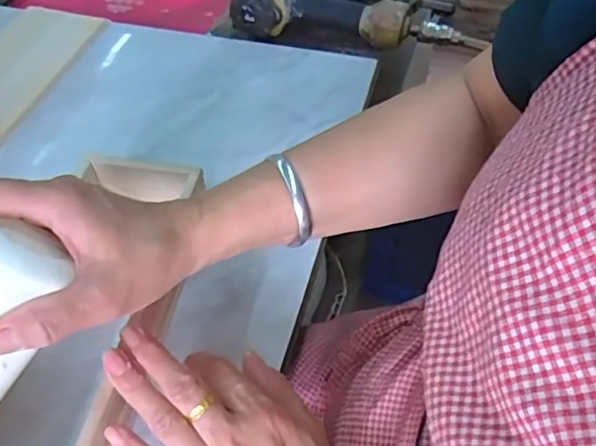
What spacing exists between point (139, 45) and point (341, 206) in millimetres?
391

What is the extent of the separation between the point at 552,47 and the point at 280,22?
0.425 metres

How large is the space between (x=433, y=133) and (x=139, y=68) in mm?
381

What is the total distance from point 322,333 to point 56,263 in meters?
0.288

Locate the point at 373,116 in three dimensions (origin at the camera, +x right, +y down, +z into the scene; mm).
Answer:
(49, -70, 373)

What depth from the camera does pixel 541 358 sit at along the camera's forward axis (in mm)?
191

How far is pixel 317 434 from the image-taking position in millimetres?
364

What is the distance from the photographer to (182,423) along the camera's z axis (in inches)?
13.04

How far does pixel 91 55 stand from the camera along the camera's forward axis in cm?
61.2

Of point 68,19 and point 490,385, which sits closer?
point 490,385

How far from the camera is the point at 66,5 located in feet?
2.515

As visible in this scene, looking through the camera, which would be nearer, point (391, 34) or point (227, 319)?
point (227, 319)

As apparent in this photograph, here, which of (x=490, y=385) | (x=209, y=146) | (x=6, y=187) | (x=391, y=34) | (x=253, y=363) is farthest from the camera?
(x=391, y=34)

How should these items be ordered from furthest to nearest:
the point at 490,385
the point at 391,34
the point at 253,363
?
the point at 391,34
the point at 253,363
the point at 490,385

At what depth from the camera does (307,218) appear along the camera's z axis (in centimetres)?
35.2

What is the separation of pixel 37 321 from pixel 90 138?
1.026 feet

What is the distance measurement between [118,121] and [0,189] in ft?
0.954

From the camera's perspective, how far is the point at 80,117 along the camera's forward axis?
0.562m

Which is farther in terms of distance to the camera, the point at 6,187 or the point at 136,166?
the point at 136,166

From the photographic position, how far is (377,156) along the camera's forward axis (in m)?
0.357

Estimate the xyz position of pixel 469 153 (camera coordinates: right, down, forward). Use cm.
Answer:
(10.6, -4.5, 36.3)

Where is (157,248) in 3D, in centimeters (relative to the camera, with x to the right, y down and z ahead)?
(-7.6, 1.3, 30.5)

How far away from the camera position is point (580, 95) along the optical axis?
23.0 cm
